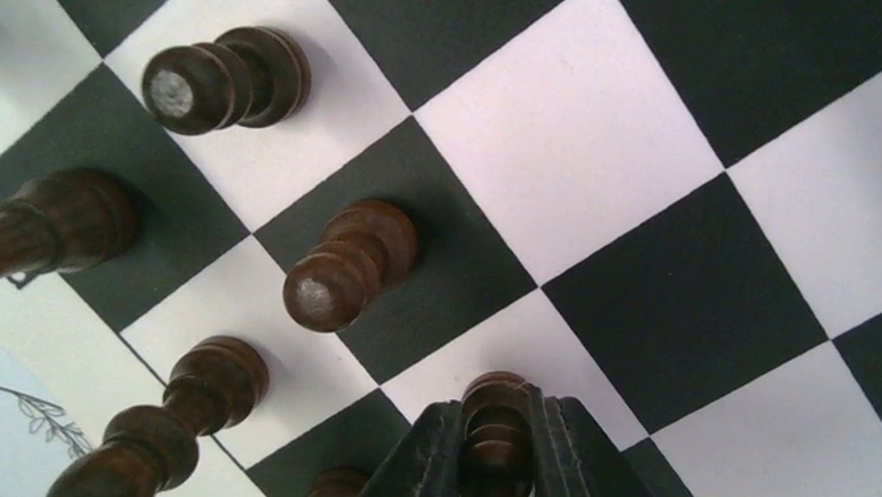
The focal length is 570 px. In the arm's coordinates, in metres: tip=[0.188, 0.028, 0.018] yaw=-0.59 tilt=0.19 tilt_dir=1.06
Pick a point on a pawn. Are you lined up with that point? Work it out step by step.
Pawn: pixel (231, 82)
Where the gripper would land: (507, 431)
Error right in the picture ~ -0.035 m
Error up in the picture ~ 0.058 m
Picture right, in the arm's axes = (cos(yaw), sin(yaw)) = (cos(-0.59), sin(-0.59)) = (0.831, -0.556)
Picture up, in the arm's axes = (-sin(yaw), cos(yaw)) = (0.556, 0.831)
Move = error right * picture right + error up * picture up = -0.035 * (0.831, -0.556) + 0.058 * (0.556, 0.831) = (0.003, 0.068) m
Target = tip + move = (0.188, 0.028) + (0.003, 0.068) = (0.191, 0.096) m
Distance to move = sqrt(0.003**2 + 0.068**2) = 0.068 m
Lined up (within 0.02 m)? 0.068 >= 0.02, so no
